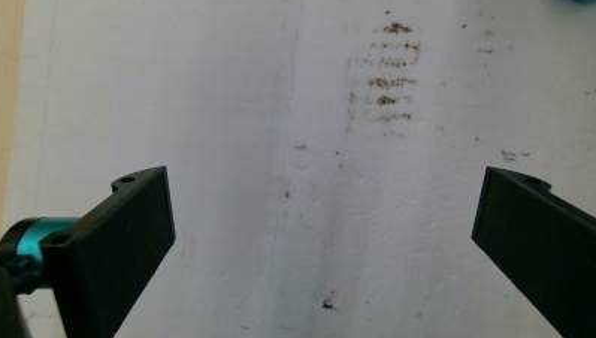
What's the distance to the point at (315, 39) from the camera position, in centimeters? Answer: 20.9 cm
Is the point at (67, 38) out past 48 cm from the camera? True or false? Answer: false
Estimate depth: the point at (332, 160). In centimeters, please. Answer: 20.8 cm
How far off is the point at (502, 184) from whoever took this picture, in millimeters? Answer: 90 mm
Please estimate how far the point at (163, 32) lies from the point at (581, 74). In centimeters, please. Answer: 26.3 cm
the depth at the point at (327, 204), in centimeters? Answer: 20.8 cm
